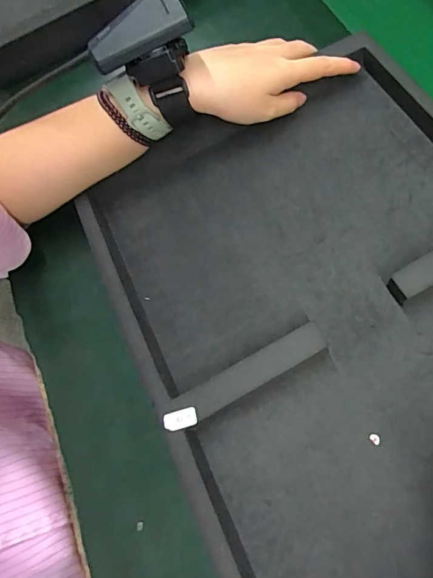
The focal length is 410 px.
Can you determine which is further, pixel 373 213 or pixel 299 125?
pixel 299 125

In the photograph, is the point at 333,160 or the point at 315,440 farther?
the point at 333,160

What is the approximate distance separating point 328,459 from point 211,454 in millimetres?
76

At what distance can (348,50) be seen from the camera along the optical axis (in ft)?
1.085

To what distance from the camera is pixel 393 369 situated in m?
0.278

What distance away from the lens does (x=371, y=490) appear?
262 mm

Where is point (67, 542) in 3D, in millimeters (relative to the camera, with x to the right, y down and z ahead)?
(-91, 158, 300)

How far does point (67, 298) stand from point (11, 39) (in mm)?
272

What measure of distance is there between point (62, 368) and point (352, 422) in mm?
221

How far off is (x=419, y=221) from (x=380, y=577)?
0.759 feet

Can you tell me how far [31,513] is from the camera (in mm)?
293

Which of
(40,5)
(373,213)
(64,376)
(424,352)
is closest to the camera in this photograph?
(424,352)

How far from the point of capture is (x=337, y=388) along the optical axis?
28.3cm

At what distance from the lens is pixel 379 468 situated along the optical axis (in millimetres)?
265

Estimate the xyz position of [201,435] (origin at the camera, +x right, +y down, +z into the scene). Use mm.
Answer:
(-7, 95, 293)

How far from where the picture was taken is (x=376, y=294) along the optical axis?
0.964 ft

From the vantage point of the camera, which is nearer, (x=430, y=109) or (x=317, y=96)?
(x=430, y=109)

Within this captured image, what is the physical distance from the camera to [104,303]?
0.352 m

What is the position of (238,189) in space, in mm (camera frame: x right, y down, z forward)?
(21, -86, 340)

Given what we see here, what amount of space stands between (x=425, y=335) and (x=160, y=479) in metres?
0.205

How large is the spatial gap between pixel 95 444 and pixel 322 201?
24.8 cm

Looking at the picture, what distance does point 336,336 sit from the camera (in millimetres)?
292

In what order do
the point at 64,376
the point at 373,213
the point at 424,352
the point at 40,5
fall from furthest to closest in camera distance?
the point at 40,5, the point at 64,376, the point at 373,213, the point at 424,352
